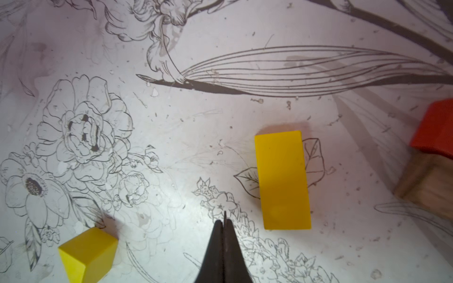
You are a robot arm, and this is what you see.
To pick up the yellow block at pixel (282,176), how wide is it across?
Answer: Something like 3cm.
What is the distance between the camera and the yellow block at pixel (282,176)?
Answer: Around 11cm.
